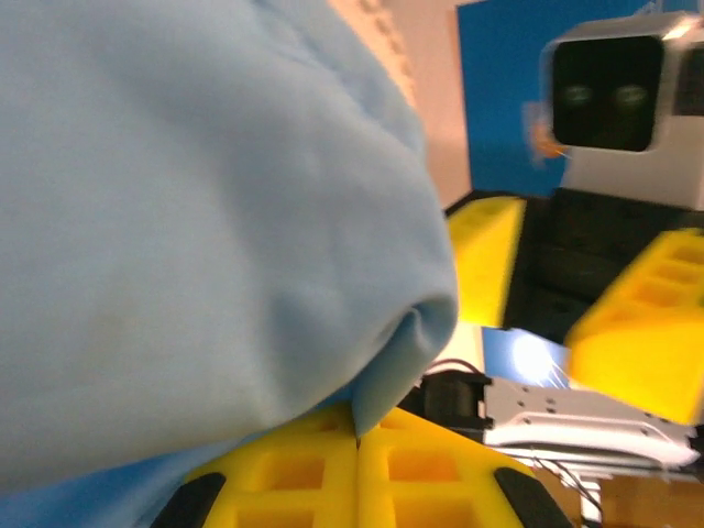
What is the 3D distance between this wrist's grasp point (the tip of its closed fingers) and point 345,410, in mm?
13

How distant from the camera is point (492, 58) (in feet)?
2.280

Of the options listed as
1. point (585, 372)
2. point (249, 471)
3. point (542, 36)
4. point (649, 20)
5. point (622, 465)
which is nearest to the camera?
point (249, 471)

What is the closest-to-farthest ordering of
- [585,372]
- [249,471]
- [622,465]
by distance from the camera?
[249,471] < [585,372] < [622,465]

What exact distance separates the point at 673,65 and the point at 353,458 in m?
0.159

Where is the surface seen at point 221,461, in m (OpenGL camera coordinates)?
(-0.020, -0.031, -0.067)

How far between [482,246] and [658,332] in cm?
6.9

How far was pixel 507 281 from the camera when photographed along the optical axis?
0.613 feet

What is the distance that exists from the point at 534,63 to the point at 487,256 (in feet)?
2.104

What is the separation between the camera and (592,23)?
163mm

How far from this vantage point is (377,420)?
7.9 centimetres

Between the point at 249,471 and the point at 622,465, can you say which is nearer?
the point at 249,471

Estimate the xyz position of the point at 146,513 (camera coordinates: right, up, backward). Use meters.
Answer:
(-0.030, -0.037, -0.063)

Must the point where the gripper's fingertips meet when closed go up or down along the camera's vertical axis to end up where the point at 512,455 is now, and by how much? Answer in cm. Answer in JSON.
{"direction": "down", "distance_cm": 17.3}

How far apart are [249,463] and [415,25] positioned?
790 millimetres

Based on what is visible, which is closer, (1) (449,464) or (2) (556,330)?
(1) (449,464)

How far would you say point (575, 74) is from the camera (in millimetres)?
162

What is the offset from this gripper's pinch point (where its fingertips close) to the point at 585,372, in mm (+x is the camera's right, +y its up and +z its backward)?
(59, 7, -18)

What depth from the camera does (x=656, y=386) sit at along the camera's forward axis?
0.362 ft

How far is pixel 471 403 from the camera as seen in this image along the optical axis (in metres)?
0.474

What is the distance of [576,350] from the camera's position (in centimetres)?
11.0

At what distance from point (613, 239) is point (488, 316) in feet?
0.188

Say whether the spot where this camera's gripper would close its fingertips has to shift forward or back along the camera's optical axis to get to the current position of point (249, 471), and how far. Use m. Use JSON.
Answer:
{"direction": "back", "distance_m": 0.029}

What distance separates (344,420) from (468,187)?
0.718 metres

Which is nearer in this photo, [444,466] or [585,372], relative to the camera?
[444,466]

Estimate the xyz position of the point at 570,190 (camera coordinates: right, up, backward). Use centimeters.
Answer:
(9.1, 3.0, -18.0)

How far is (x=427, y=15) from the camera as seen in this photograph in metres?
0.710
